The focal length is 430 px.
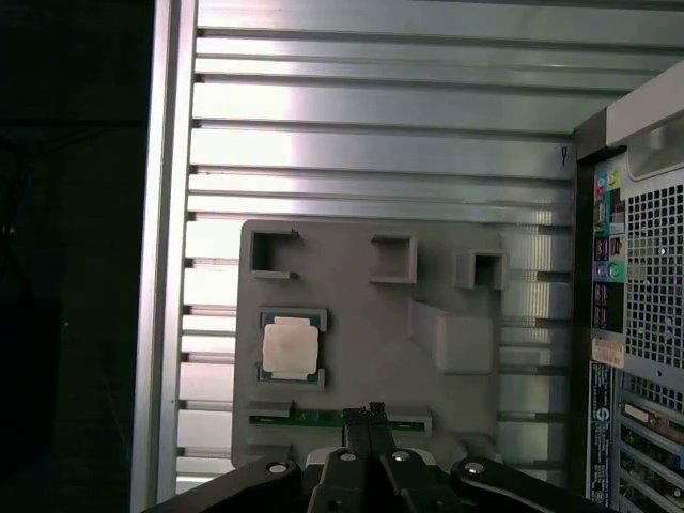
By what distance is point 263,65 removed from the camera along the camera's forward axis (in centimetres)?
36.4

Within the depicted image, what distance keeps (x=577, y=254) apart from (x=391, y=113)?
0.192 metres

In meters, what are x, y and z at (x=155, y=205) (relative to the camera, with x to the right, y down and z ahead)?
(-0.156, -0.047, 0.359)

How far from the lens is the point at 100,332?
3.909 feet

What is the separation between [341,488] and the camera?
0.092 meters

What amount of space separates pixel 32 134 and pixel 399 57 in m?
1.261

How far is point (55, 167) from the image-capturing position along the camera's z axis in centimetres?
121.0

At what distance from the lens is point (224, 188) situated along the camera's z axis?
36.1cm

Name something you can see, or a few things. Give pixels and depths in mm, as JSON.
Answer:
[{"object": "cpu", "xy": [292, 347], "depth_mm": 335}, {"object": "green memory strip", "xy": [321, 420], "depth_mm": 332}]

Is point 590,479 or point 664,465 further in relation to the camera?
point 590,479

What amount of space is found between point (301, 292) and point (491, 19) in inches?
11.24

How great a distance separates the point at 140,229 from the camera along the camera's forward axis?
120.5 centimetres

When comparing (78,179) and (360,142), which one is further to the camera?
(78,179)

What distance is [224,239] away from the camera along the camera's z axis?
1.181 ft

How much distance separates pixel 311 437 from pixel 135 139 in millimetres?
1143

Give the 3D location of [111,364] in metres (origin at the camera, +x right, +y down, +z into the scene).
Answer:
(-0.643, 0.293, 1.186)

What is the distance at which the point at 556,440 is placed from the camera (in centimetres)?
35.4

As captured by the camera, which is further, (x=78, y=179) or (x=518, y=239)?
(x=78, y=179)
